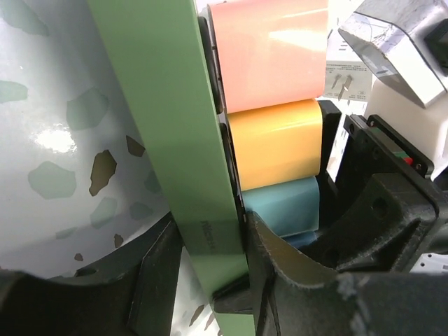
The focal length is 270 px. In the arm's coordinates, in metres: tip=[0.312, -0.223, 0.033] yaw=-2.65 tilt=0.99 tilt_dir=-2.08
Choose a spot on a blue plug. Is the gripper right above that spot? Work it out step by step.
Blue plug: at (283, 203)
Where the gripper would land: (213, 215)
Offset right in the picture ≈ 0.024 m
Offset up in the picture ≈ 0.006 m
Picture right, in the arm's axes = (cos(yaw), sin(yaw)) = (cos(-2.65), sin(-2.65)) = (-0.882, -0.472)
Picture up, in the arm's axes = (-sin(yaw), cos(yaw)) = (0.472, -0.882)
Move = offset right × picture right + offset up × picture up = 0.024 × (-0.882, -0.472) + 0.006 × (0.472, -0.882) = (-0.018, -0.017) m
New position = tip + move = (0.312, -0.223) + (-0.018, -0.017) = (0.294, -0.240) m
Length of the move = √((-0.018)² + (-0.017)²) = 0.025 m
Lined up (within 0.02 m)? 0.025 ≥ 0.02, so no
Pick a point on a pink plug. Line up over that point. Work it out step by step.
Pink plug: at (270, 53)
Where the gripper would land: (213, 215)
Offset right in the picture ≈ 0.000 m
Offset up in the picture ≈ 0.081 m
Picture right, in the arm's axes = (cos(yaw), sin(yaw)) = (cos(-2.65), sin(-2.65)) = (-0.882, -0.472)
Picture up, in the arm's axes = (-sin(yaw), cos(yaw)) = (0.472, -0.882)
Move = offset right × picture right + offset up × picture up = 0.000 × (-0.882, -0.472) + 0.081 × (0.472, -0.882) = (0.038, -0.071) m
New position = tip + move = (0.312, -0.223) + (0.038, -0.071) = (0.350, -0.294) m
Length of the move = √(0.038² + (-0.071)²) = 0.081 m
Lined up before moving (within 0.02 m)? 0.081 ≥ 0.02, so no
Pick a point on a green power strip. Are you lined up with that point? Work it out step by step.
Green power strip: at (161, 106)
Where the gripper would land: (213, 215)
Offset right in the picture ≈ -0.034 m
Offset up in the picture ≈ 0.062 m
Picture right, in the arm's axes = (cos(yaw), sin(yaw)) = (cos(-2.65), sin(-2.65)) = (-0.882, -0.472)
Picture up, in the arm's axes = (-sin(yaw), cos(yaw)) = (0.472, -0.882)
Move = offset right × picture right + offset up × picture up = -0.034 × (-0.882, -0.472) + 0.062 × (0.472, -0.882) = (0.059, -0.039) m
New position = tip + move = (0.312, -0.223) + (0.059, -0.039) = (0.371, -0.262) m
Length of the move = √(0.059² + (-0.039)²) = 0.071 m
Lined up (within 0.02 m)? 0.071 ≥ 0.02, so no
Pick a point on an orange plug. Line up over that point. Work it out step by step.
Orange plug: at (276, 143)
Where the gripper would land: (213, 215)
Offset right in the picture ≈ 0.014 m
Offset up in the picture ≈ 0.041 m
Picture right, in the arm's axes = (cos(yaw), sin(yaw)) = (cos(-2.65), sin(-2.65)) = (-0.882, -0.472)
Picture up, in the arm's axes = (-sin(yaw), cos(yaw)) = (0.472, -0.882)
Move = offset right × picture right + offset up × picture up = 0.014 × (-0.882, -0.472) + 0.041 × (0.472, -0.882) = (0.007, -0.043) m
New position = tip + move = (0.312, -0.223) + (0.007, -0.043) = (0.319, -0.266) m
Length of the move = √(0.007² + (-0.043)²) = 0.044 m
Lined up before moving (within 0.02 m)? 0.044 ≥ 0.02, so no
